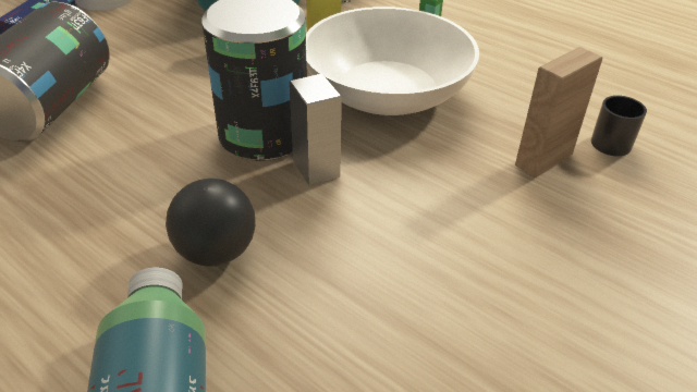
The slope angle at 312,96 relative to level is 1°.
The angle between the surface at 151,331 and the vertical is 78°.
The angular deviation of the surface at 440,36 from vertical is 27°.
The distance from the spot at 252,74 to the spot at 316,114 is 0.05 m.
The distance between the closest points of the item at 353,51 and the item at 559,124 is 0.07 m.
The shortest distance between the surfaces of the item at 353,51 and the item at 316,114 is 0.03 m.
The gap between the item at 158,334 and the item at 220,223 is 0.02 m.
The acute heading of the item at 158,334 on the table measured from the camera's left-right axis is 81°.
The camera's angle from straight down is 49°.
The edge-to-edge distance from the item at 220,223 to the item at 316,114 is 0.06 m.
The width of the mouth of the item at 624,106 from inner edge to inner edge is 0.03 m.
